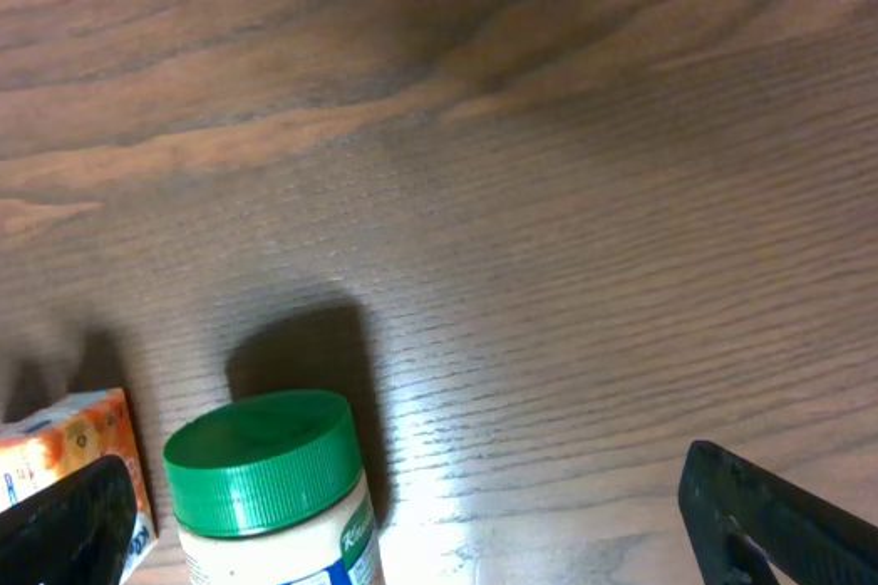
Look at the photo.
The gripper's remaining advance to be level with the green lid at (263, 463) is 2 inches.
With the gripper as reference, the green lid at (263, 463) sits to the left.
